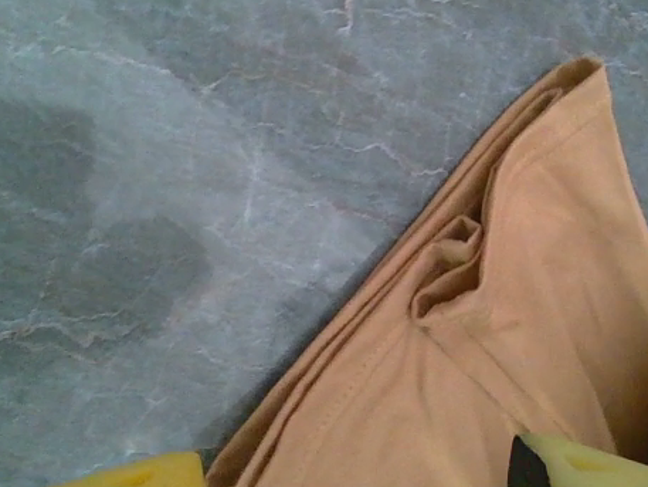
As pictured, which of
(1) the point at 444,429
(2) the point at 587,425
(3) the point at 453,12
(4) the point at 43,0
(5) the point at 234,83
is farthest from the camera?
(2) the point at 587,425

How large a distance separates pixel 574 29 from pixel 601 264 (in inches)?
3.94

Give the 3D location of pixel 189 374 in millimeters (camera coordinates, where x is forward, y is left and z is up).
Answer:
(165, 40, -39)

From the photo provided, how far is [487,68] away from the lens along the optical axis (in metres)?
0.20

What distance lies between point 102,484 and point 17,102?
0.10 m

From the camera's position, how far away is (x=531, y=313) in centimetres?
22.5

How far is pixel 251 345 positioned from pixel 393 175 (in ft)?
0.24

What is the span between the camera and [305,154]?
0.17 metres

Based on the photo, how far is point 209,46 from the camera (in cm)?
15.4

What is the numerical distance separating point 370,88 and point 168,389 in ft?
0.36

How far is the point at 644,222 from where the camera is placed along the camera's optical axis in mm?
247

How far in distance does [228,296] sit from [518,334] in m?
0.12

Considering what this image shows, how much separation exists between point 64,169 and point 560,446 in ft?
0.42

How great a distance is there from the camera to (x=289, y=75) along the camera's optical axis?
16.6cm

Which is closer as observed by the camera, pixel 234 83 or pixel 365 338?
pixel 234 83

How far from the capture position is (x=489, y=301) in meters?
0.21

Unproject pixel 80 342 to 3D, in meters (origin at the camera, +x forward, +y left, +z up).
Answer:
(0.150, 0.065, -0.027)

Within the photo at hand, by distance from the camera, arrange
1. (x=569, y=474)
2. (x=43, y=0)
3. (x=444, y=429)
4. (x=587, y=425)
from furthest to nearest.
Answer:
1. (x=587, y=425)
2. (x=444, y=429)
3. (x=43, y=0)
4. (x=569, y=474)

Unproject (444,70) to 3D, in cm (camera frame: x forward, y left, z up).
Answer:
(19.0, -4.1, 5.9)

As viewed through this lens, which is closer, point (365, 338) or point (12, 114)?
point (12, 114)

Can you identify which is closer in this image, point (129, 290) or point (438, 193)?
point (129, 290)

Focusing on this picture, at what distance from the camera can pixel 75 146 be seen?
14.3 centimetres

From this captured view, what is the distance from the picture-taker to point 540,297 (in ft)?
0.74
